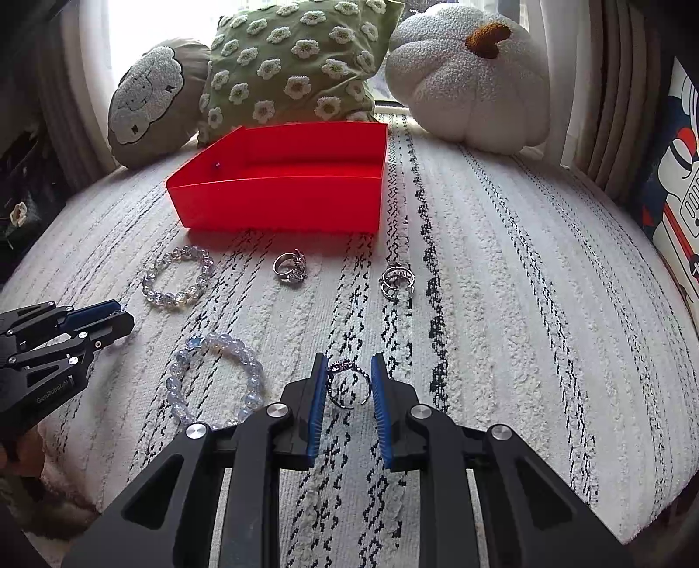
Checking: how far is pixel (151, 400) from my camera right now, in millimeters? 128 mm.
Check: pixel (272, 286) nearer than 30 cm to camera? Yes.
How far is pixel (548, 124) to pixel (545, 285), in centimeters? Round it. 35 cm.
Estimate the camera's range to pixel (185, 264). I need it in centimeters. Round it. 21 cm.
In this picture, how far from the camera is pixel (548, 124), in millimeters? 296 mm.
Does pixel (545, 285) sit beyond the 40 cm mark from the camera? No.
